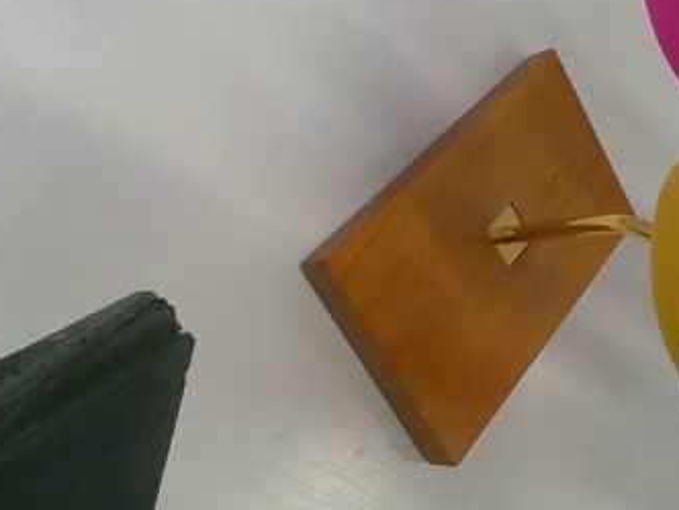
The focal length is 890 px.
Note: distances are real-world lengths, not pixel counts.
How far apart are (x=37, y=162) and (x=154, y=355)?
0.702 ft

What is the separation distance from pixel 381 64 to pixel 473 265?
4.31 inches

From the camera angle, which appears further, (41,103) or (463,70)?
(463,70)

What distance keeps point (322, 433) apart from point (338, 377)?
0.025 m

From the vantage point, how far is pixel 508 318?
44.9 cm

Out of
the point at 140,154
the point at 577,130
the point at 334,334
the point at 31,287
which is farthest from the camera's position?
the point at 577,130

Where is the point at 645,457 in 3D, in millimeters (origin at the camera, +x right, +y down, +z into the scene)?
(192, 127, 542)

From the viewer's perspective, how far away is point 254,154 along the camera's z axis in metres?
0.389

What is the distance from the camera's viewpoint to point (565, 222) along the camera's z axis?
0.424 meters

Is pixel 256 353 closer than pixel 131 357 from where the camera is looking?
No

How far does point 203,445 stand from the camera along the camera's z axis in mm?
362

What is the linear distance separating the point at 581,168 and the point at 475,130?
9.0 cm

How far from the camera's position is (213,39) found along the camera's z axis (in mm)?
382

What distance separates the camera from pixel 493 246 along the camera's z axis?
449 mm

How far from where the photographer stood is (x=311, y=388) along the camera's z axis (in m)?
0.395

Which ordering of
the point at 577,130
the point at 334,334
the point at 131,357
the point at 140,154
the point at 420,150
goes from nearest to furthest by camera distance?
the point at 131,357, the point at 140,154, the point at 334,334, the point at 420,150, the point at 577,130

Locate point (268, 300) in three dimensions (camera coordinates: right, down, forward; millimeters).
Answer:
(-29, 19, 387)

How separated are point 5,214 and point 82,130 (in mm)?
43

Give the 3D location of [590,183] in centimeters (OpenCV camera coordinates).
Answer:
(14.7, -4.2, 50.3)

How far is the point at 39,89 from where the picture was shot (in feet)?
1.103

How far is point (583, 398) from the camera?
51.0 cm

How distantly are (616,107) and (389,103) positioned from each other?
0.201m

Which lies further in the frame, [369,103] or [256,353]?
[369,103]
